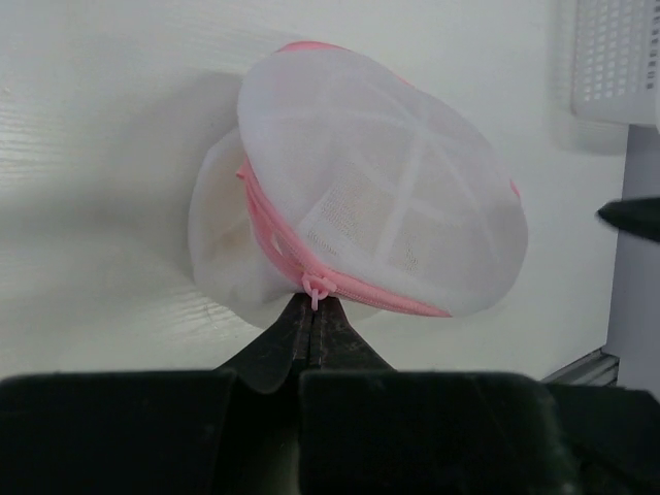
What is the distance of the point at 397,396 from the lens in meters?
0.03

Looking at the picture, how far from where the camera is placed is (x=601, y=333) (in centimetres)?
66.8

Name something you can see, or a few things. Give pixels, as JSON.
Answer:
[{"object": "laundry bag", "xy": [382, 206]}]

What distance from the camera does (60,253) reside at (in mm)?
208

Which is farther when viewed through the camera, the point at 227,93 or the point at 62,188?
the point at 227,93

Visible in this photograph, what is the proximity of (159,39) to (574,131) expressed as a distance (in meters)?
0.51

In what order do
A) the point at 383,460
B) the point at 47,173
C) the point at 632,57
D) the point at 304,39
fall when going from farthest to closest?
the point at 632,57 → the point at 304,39 → the point at 47,173 → the point at 383,460

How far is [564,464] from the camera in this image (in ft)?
0.10

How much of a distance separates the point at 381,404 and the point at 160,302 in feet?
0.78

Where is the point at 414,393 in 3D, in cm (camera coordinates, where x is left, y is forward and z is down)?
(-0.7, 3.3, 1.1)

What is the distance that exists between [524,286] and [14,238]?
49.7cm

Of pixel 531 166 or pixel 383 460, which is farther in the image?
pixel 531 166

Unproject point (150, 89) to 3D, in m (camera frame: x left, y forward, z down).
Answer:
(0.102, 0.222, -0.091)

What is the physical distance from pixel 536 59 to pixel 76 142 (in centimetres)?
46.0

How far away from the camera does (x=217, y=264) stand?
230 mm

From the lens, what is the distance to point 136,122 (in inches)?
8.70

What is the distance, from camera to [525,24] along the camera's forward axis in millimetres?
424

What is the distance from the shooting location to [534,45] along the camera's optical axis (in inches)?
17.28
